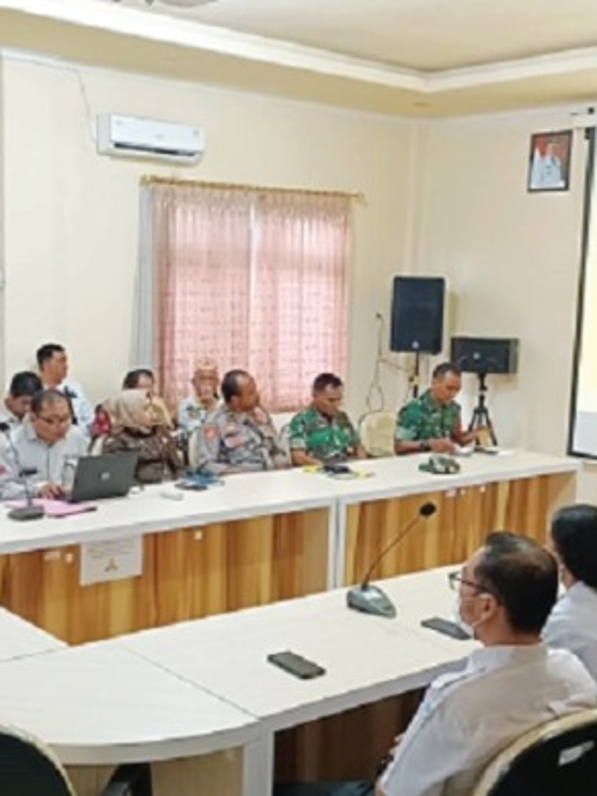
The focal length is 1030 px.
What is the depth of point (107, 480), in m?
4.113
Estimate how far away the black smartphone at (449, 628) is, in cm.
277.9
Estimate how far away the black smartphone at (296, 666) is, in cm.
243.8
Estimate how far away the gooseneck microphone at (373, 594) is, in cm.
292.2
